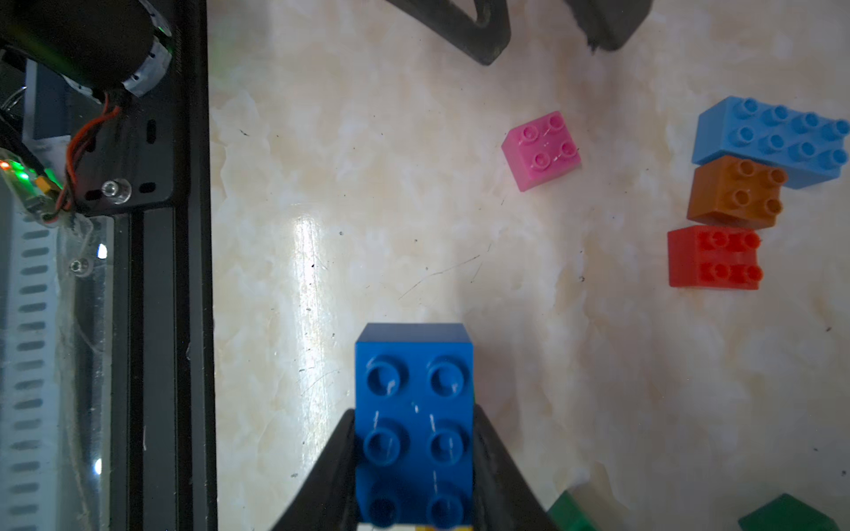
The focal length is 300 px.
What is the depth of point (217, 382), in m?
0.181
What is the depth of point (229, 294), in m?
0.189
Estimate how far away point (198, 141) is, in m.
0.203
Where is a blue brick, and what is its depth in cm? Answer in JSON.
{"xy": [411, 360], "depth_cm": 8.1}
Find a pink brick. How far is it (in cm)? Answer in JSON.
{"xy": [538, 146], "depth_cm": 17.7}
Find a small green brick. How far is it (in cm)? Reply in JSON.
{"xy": [565, 513], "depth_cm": 15.5}
